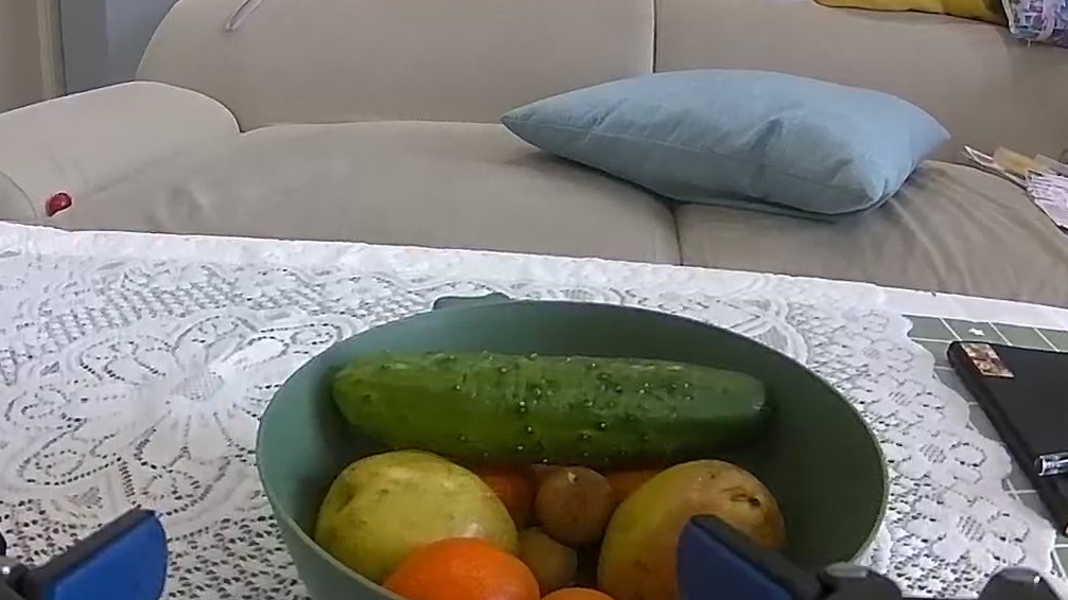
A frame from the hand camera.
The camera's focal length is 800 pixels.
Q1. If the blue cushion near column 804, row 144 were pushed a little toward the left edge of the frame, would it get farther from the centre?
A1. no

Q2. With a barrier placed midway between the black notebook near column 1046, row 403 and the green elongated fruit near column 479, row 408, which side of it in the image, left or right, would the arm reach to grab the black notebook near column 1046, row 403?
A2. right

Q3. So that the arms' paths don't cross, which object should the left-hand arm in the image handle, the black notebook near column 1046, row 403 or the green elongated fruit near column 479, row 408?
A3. the green elongated fruit

